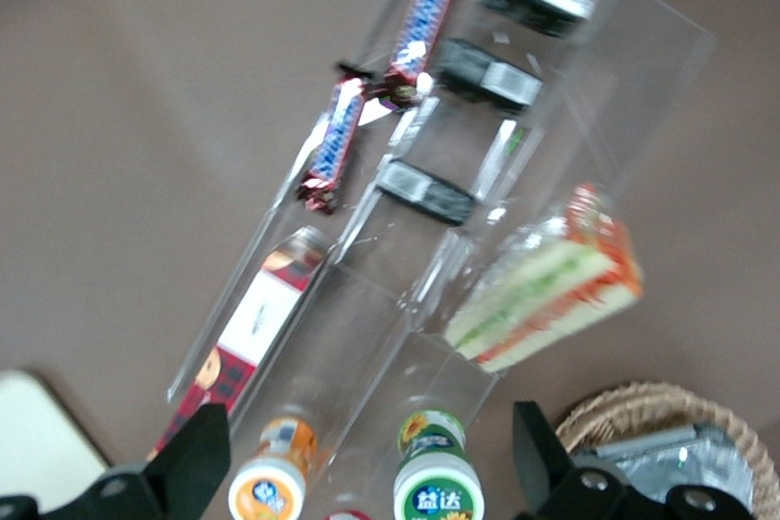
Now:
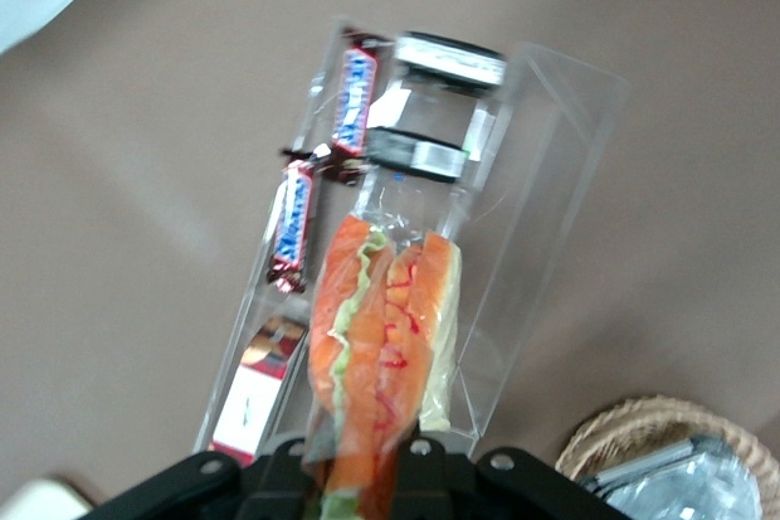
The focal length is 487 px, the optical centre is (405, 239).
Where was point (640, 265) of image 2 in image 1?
[668, 249]
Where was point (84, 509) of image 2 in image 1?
[56, 410]
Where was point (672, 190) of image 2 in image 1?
[711, 180]
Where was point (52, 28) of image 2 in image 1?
out of view
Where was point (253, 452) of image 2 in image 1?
[257, 363]
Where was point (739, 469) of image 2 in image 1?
[738, 460]
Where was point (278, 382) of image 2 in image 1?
[298, 293]
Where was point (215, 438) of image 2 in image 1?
[220, 343]
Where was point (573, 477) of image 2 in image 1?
[570, 449]
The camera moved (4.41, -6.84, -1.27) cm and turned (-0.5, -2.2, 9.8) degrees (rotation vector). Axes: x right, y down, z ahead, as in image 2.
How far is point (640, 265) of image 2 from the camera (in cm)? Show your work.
In image 1: (668, 249)
Lens distortion: small
Without the rotation = (668, 249) rotated by (0.5, 2.2, -9.8) degrees = (690, 197)
Parallax in y = 197 - 265 = -68 px
Pixels from centre = 197 - 239 = -42 px
Depth = (focal length * move down - pixels from centre * move ahead) / parallax = (487 * (-6.84) - (-42) * (-1.27)) / (-68) = (-3331.08 - 53.34) / (-68) = -3384.42 / (-68) = 49.8 cm
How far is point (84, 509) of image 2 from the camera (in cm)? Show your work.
In image 1: (56, 410)
Lens distortion: small
Without the rotation = (56, 410) rotated by (0.5, 2.2, -9.8) degrees = (117, 455)
Parallax in y = 455 - 509 = -54 px
Pixels from centre = 455 - 239 = 216 px
Depth = (focal length * move down - pixels from centre * move ahead) / parallax = (487 * (-6.84) - 216 * (-1.27)) / (-54) = (-3331.08 - (-274.32)) / (-54) = -3056.76 / (-54) = 56.6 cm
